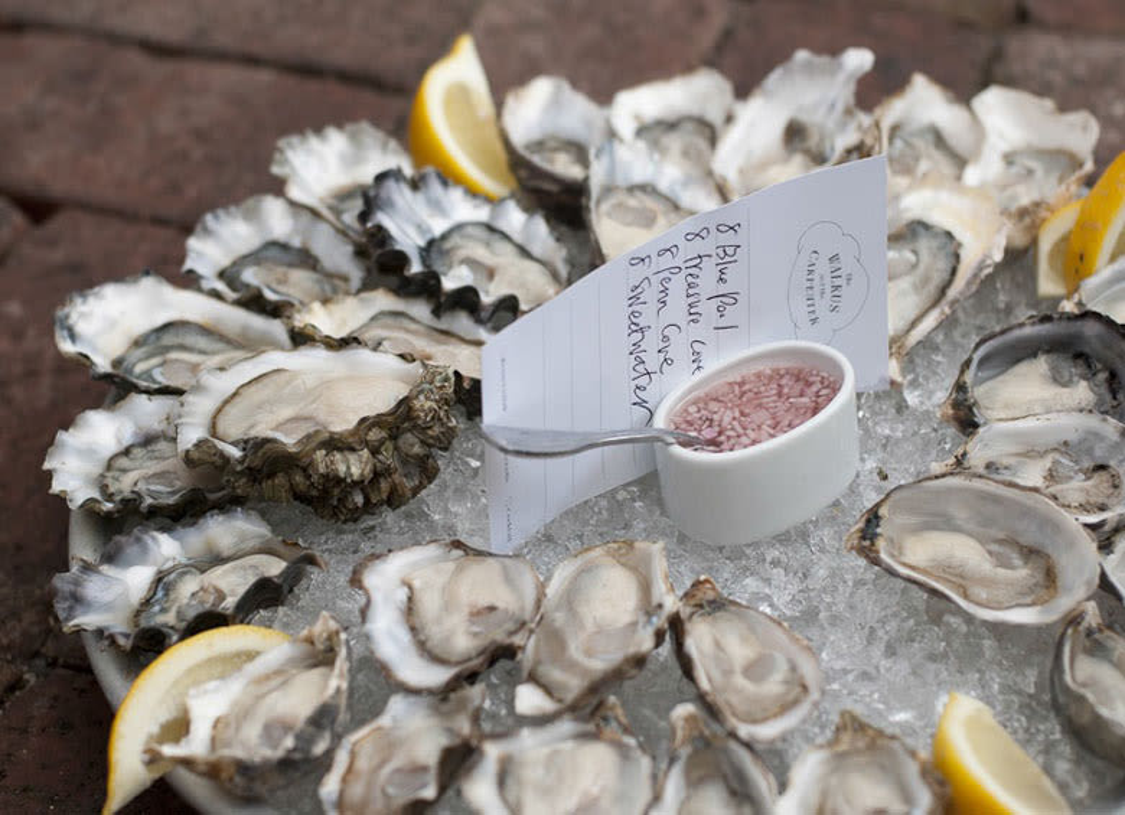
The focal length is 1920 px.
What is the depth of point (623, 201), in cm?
68.2
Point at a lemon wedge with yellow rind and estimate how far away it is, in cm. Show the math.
Location: (459, 123)
Opposite edges: (443, 56), (478, 192)
Apparent size = √((478 - 443)² + (192 - 56)²) = 140 px
Physical size ≈ 5.3 cm
Depth = focal length · physical size / apparent size = 1920 · 5.3 / 140 = 72.7 cm
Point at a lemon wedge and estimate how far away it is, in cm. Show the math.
Location: (169, 701)
Opposite edges: (101, 809), (237, 626)
Apparent size = √((237 - 101)² + (809 - 626)²) = 228 px
Physical size ≈ 6.3 cm
Depth = focal length · physical size / apparent size = 1920 · 6.3 / 228 = 53.1 cm
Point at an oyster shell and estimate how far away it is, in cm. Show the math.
Location: (320, 427)
Opposite edges: (176, 424), (456, 430)
Apparent size = √((456 - 176)² + (430 - 424)²) = 280 px
Physical size ≈ 8.4 cm
Depth = focal length · physical size / apparent size = 1920 · 8.4 / 280 = 57.6 cm
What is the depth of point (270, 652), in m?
0.533
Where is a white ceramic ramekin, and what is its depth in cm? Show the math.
Location: (765, 465)
Opposite edges: (675, 524), (854, 384)
Apparent size = √((854 - 675)² + (524 - 384)²) = 227 px
Physical size ≈ 6.7 cm
Depth = focal length · physical size / apparent size = 1920 · 6.7 / 227 = 56.7 cm
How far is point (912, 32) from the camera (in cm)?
93.7
